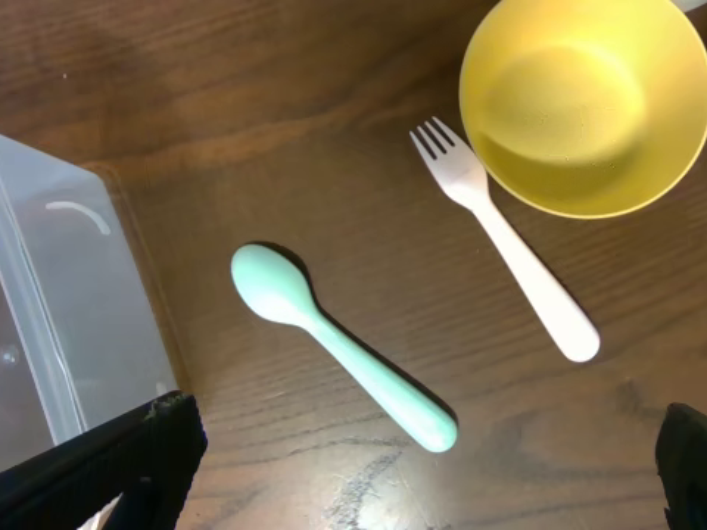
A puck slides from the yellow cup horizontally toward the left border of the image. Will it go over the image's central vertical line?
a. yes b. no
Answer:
a
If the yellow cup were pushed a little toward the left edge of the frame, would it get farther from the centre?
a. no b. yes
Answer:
a
